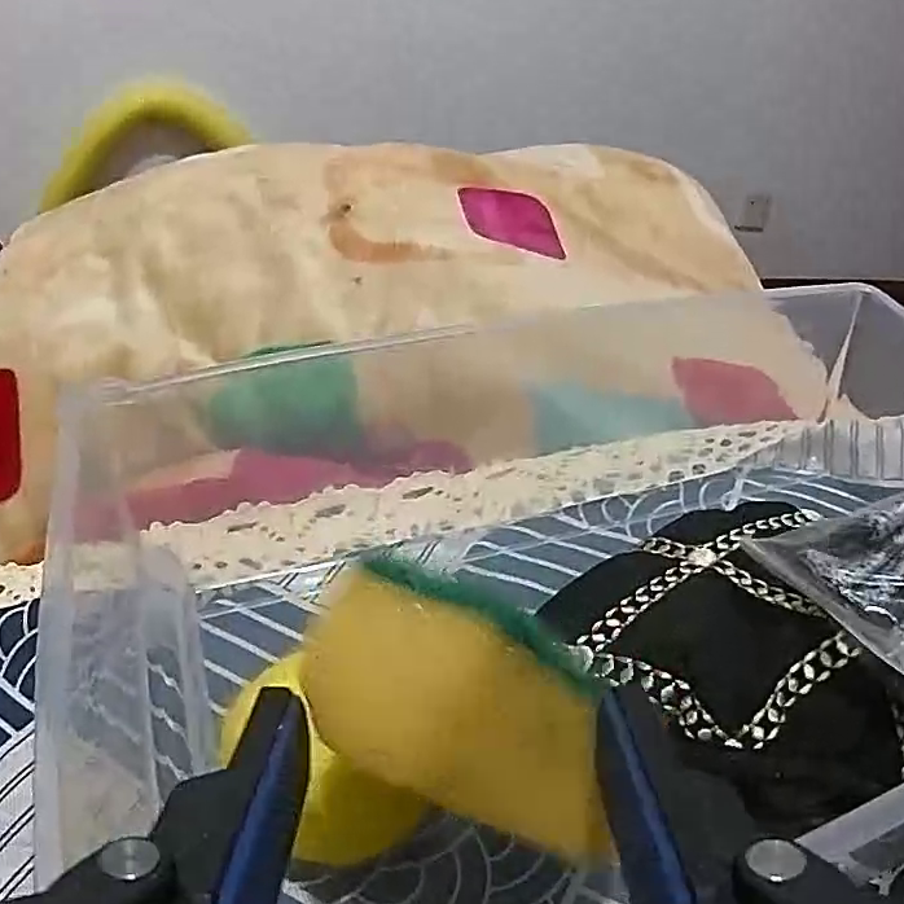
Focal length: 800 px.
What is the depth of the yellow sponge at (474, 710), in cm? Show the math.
Physical size ≈ 3.8 cm
Endpoints: (435, 803), (518, 607)
Apparent size = sqrt((518 - 435)^2 + (803 - 607)^2) = 213 px
Depth = focal length * physical size / apparent size = 800 * 3.8 / 213 = 14.3 cm
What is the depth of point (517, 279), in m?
0.571
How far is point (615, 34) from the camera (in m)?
1.296
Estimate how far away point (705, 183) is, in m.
1.577
